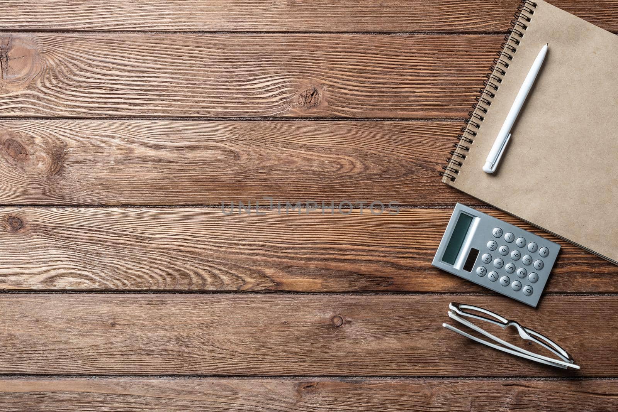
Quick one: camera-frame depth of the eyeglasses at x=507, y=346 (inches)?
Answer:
22.5 inches
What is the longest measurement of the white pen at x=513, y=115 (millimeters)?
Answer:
141 millimeters
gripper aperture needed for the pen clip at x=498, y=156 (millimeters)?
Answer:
5 millimeters
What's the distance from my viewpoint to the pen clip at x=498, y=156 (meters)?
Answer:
0.577 meters
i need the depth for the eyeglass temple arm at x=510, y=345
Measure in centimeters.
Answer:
56.4 centimeters
